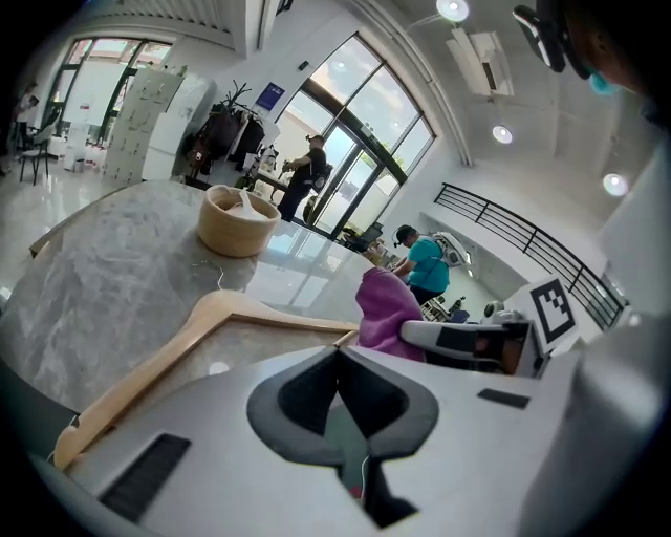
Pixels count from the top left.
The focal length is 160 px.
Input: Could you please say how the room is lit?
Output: Brightly, by large windows and ceiling lights.
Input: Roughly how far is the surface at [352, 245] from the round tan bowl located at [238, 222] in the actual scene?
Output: approximately 11.6 ft
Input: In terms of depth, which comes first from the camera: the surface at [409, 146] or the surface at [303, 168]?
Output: the surface at [303, 168]
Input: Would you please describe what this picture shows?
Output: A fisheye view over a gripper shows a wooden hanger, a round tan container and a purple cloth at a grey marble-patterned table, with people working in a bright, high-ceilinged room behind.
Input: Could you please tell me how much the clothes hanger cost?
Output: The photo can't show its price.
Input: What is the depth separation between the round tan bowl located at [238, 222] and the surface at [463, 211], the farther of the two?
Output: approximately 11.3 ft
